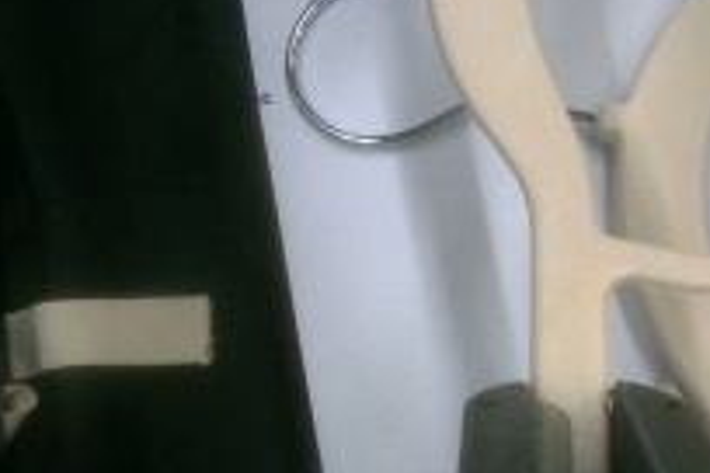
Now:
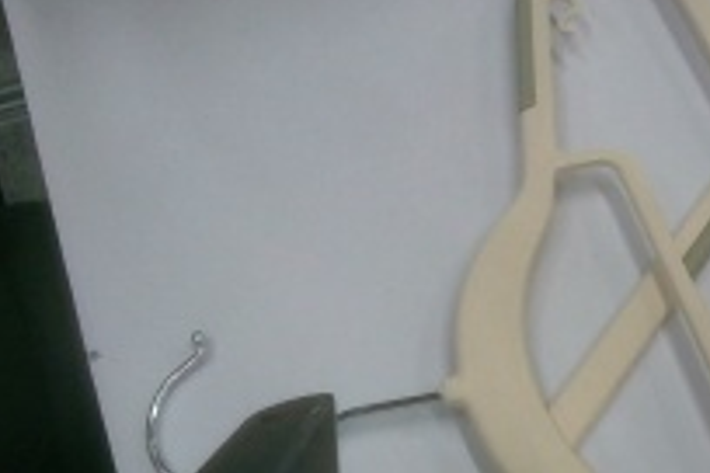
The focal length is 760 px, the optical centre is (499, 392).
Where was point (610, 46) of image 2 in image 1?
out of view
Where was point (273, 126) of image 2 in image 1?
out of view
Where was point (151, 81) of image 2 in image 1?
out of view
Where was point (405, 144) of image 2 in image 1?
out of view
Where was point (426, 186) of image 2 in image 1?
out of view
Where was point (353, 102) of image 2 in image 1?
out of view
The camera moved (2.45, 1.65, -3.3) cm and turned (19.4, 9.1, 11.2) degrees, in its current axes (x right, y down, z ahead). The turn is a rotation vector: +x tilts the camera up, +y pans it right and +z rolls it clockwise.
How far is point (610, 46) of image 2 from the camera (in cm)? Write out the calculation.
Same point in image 1: out of view, so can't triangulate
Estimated depth ≈ 28.4 cm
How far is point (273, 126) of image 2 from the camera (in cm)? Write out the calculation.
Same point in image 1: out of view, so can't triangulate
Estimated depth ≈ 25.8 cm
